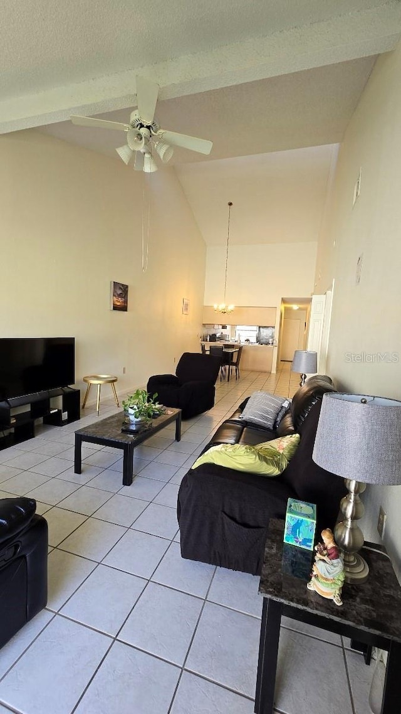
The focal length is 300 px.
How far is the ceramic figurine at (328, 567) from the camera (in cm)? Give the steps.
Endpoints: (330, 530), (323, 598)
Actual size ≈ 22.2 cm
Size in pixels = √((330 - 323)² + (598 - 530)²) = 68 px
Depth = focal length × actual size / size in pixels = 300 × 22.2 / 68 = 97.9 cm
